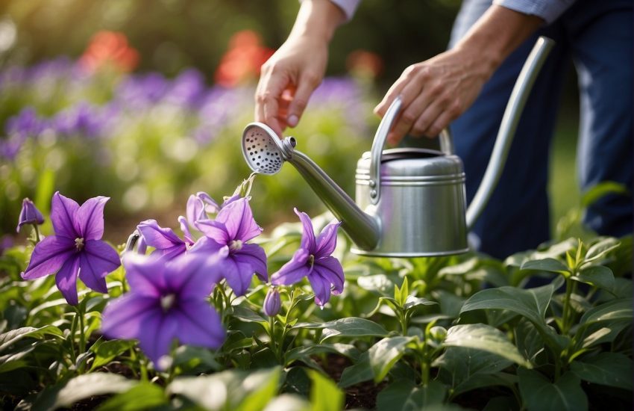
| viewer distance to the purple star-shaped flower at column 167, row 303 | 33.8 inches |
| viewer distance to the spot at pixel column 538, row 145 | 63.9 inches |
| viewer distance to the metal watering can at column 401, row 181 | 44.7 inches |
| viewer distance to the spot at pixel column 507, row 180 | 62.7 inches |
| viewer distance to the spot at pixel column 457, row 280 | 52.3 inches |
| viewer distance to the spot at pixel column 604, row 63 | 58.0 inches |
